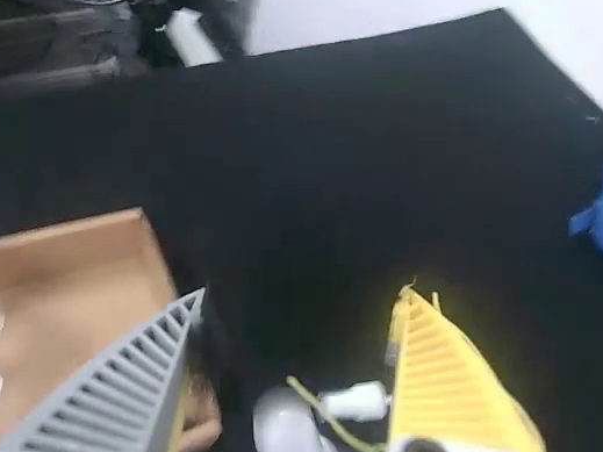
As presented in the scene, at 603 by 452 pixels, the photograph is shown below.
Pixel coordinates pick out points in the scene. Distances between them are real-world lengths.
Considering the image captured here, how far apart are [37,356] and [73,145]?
0.645 ft

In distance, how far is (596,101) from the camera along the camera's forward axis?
0.659 metres

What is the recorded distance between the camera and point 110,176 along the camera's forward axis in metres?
0.468

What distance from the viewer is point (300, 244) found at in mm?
467

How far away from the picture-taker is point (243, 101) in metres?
0.543

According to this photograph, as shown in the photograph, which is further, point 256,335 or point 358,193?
point 358,193

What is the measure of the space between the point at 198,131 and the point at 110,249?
0.511ft

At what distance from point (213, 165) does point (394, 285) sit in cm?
19.8

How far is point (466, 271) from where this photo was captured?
483 mm

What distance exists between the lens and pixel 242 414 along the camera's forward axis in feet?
1.252

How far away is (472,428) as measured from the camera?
8.5 centimetres

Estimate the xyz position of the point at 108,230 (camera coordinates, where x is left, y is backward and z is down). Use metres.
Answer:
(0.149, -0.401, 0.004)

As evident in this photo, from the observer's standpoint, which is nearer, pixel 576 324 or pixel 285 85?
pixel 576 324

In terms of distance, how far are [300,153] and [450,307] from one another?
7.75 inches

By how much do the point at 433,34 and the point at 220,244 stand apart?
403 mm

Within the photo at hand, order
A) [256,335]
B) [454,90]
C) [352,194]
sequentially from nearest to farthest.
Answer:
[256,335], [352,194], [454,90]

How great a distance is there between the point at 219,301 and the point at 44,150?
8.52 inches

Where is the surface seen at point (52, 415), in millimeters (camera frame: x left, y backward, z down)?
(38, -80, 29)

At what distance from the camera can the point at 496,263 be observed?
0.493 metres

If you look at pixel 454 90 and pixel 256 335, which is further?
pixel 454 90

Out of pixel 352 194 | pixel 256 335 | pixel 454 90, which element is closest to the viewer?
pixel 256 335

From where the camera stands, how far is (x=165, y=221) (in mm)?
454

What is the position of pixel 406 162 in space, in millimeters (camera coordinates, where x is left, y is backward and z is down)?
(-105, -538, -65)
